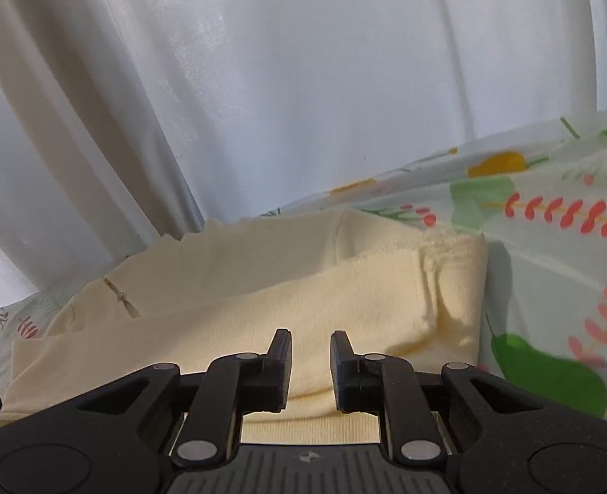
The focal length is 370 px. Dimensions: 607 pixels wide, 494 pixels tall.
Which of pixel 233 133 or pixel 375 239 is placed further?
pixel 233 133

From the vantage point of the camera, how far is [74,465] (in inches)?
1.83

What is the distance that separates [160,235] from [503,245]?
400 millimetres

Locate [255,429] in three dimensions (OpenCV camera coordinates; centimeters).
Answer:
(-2.8, 10.7, 21.0)

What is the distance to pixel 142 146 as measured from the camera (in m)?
0.408

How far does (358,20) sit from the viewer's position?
32.9 centimetres

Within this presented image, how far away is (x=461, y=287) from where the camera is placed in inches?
8.94

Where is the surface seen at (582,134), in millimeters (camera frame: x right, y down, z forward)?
(297, -121, 321)

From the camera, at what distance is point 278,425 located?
0.207 metres

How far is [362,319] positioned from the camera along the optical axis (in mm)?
244

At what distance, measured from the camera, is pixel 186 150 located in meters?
0.410

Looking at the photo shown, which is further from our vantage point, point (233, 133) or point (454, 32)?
point (233, 133)

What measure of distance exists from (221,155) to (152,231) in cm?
14.4

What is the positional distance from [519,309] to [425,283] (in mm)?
64

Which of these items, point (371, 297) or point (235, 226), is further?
point (235, 226)

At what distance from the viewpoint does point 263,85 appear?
37.3cm

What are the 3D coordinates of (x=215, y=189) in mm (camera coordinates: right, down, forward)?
(-102, -67, 442)

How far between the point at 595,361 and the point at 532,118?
31.3 centimetres

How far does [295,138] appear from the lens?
41.3 cm

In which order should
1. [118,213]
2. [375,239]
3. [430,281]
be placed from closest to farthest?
[430,281] → [375,239] → [118,213]

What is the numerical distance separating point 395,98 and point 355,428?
12.85 inches

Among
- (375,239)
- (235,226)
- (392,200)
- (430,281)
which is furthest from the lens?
(235,226)

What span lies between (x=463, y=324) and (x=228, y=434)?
179mm
